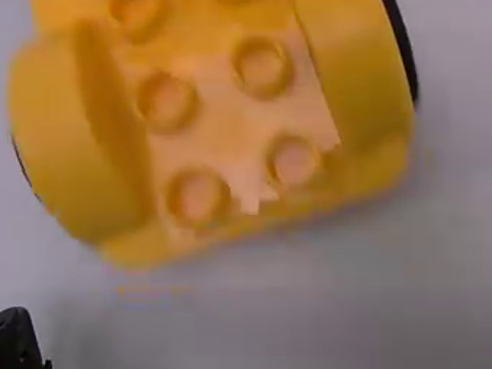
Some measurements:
- Give me the in-plane correction for aiming the gripper at the curved yellow plastic block seen at column 209, row 93. (Unit: centimeters)
- 1.7cm left and 3.9cm up, then it's aligned.
- Could you estimate how far the curved yellow plastic block seen at column 209, row 93 is from the camera? (Unit: centimeters)
- Its depth is about 9.0cm.
